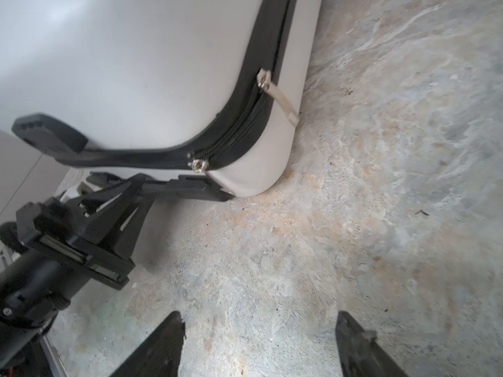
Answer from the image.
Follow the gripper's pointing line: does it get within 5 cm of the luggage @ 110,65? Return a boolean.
False

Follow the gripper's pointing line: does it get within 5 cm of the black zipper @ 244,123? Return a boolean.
False

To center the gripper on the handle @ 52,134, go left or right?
Left

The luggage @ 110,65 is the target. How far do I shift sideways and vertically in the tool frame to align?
Left by 5.7 cm, up by 9.5 cm

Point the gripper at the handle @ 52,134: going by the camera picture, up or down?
Up

